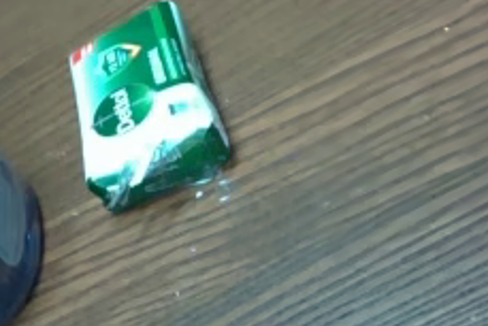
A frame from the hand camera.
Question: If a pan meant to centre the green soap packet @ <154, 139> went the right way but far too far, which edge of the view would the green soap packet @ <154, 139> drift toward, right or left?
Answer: Right.

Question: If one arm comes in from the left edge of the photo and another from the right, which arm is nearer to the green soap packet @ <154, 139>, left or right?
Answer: Left.

